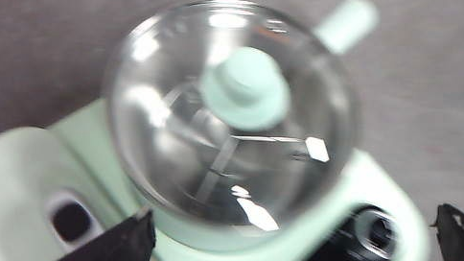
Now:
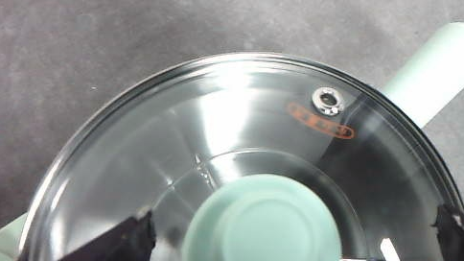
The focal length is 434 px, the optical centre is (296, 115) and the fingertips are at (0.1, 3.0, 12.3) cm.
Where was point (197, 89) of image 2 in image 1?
[201, 18]
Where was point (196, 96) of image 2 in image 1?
[199, 22]
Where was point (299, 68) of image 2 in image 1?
[257, 10]
